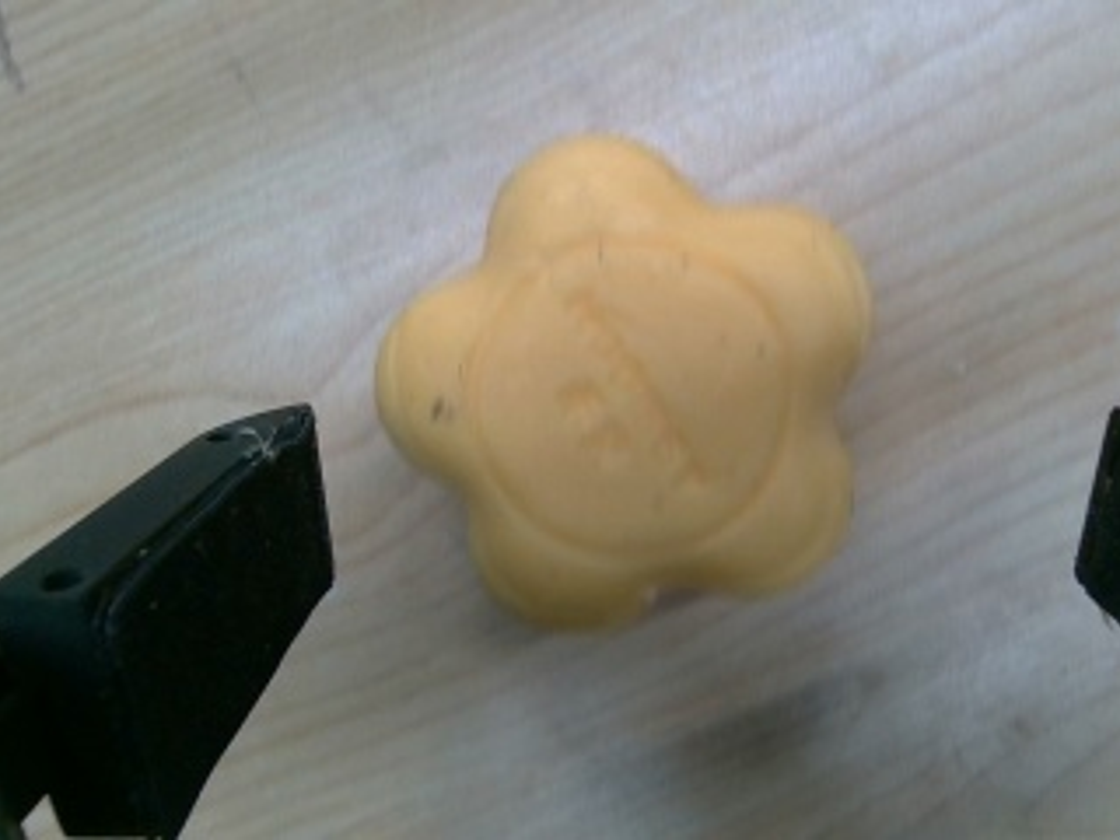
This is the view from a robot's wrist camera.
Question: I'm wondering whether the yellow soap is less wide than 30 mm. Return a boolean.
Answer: False

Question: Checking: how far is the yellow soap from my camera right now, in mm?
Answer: About 90 mm.

